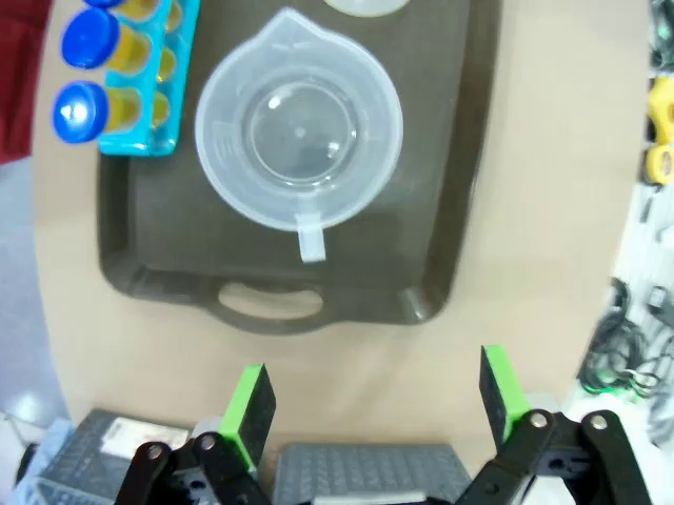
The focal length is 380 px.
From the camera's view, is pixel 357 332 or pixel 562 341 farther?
pixel 562 341

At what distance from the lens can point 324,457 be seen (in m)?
0.351

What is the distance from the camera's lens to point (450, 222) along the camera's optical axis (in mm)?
295

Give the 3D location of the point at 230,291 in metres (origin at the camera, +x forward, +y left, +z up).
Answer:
(0.309, 0.091, -0.028)

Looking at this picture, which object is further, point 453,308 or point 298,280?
point 453,308

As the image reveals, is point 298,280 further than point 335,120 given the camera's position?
Yes

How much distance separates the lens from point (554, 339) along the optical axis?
366 millimetres

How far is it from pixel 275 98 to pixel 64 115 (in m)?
0.152

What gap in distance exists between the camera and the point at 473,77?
0.848 ft

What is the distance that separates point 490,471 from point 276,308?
10.22 inches

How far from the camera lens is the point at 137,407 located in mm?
345

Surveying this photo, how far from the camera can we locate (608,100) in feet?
0.944

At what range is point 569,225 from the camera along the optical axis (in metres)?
0.325

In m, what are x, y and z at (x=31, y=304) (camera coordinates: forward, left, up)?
(1.220, 1.292, -0.192)

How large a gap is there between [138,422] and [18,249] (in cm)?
136.6

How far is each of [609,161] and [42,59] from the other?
1.792 feet

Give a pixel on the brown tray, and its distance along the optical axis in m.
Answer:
(137, 254), 0.290 m

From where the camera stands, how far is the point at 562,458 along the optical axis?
0.081m
